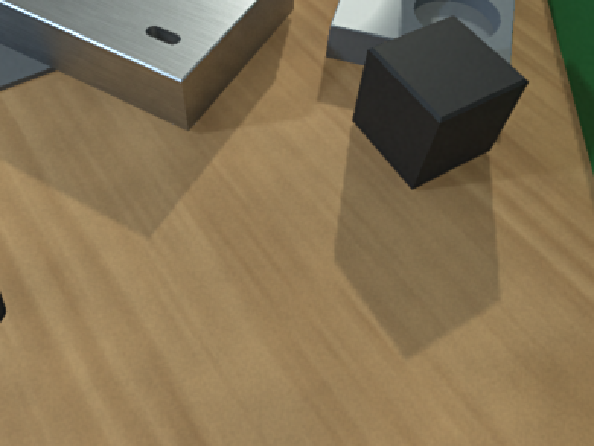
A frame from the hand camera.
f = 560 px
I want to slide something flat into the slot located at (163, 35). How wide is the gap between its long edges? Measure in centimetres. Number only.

0.6

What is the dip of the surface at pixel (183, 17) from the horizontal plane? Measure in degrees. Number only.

0

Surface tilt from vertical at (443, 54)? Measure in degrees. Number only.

90

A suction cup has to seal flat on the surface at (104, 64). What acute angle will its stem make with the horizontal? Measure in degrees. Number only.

0

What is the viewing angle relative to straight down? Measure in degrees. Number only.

32

